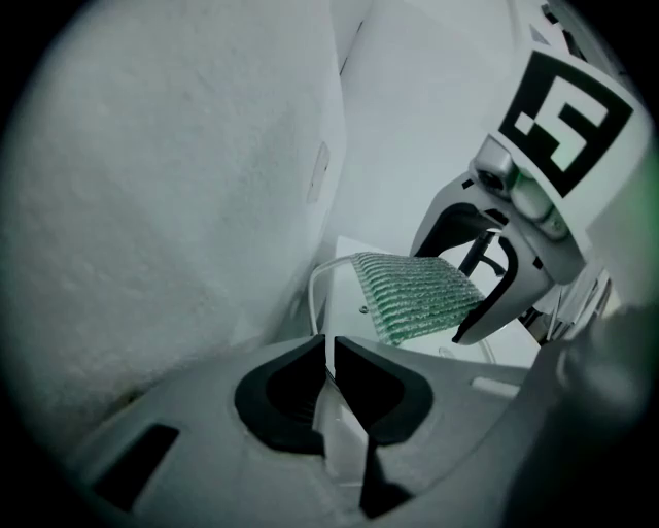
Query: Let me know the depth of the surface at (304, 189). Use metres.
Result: 0.124m
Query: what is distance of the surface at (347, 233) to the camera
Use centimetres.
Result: 42.0cm
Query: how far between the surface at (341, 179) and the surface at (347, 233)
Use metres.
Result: 0.141m
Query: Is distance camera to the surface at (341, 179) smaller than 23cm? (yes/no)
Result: no
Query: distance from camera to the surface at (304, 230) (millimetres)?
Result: 170mm
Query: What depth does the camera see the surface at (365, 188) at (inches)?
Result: 14.3in
